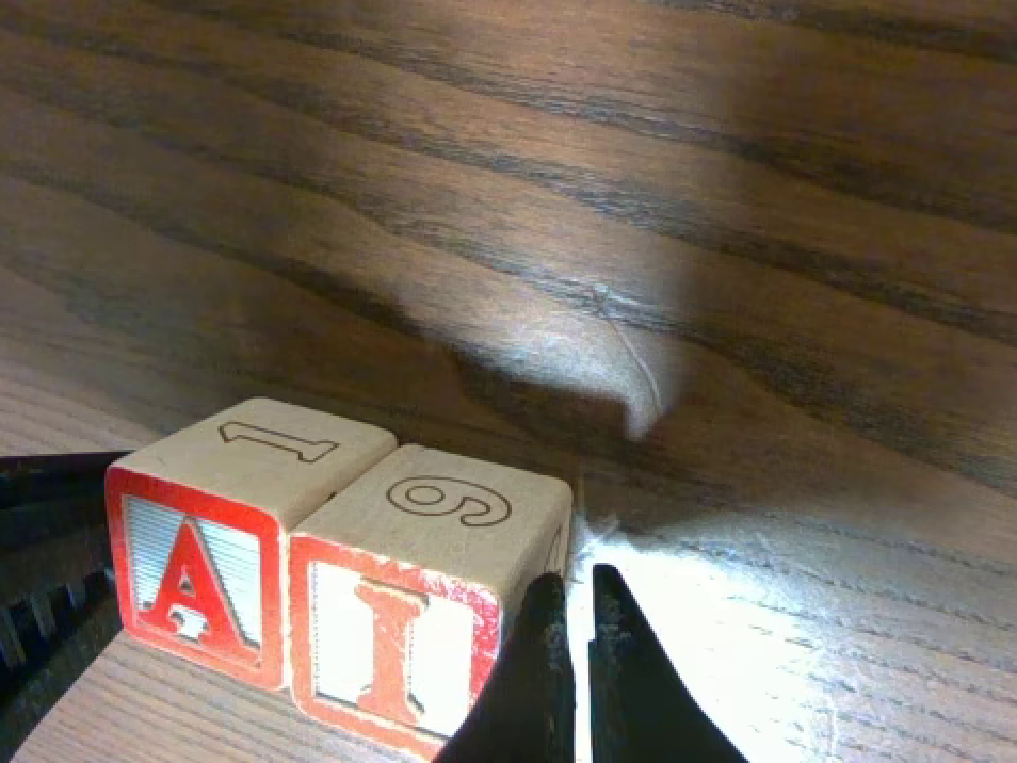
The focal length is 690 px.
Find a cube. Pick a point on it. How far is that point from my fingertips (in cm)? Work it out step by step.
Where the fingertips would meet: pixel (552, 630), depth ≈ 9.5 cm
Cube: pixel (212, 493), depth ≈ 9.0 cm
Ahead = object depth - fingertip depth = 9.0 - 9.5 = -0.5 cm
Right of the fingertips ≈ -4.5 cm
Down from the fingertips ≈ -1.9 cm
Total distance = √(ahead² + right² + down²) = √((-0.5)² + (-4.5)² + (-1.9)²) = 4.9 cm
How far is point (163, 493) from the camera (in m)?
0.092
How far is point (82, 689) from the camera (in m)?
0.161
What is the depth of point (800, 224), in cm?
8.7
